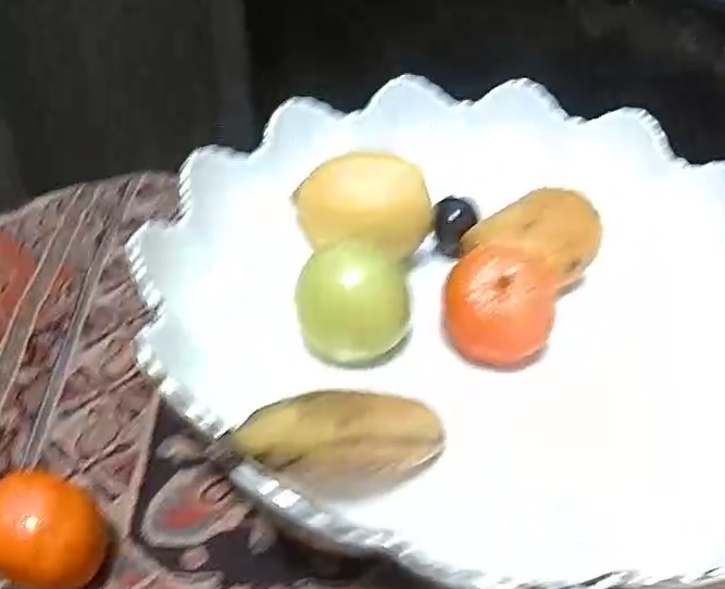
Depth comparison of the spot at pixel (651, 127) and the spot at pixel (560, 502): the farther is the spot at pixel (651, 127).
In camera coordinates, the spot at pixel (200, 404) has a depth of 190 millimetres.
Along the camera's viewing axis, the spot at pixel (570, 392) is 267 millimetres out.
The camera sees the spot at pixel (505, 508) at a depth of 225 millimetres.
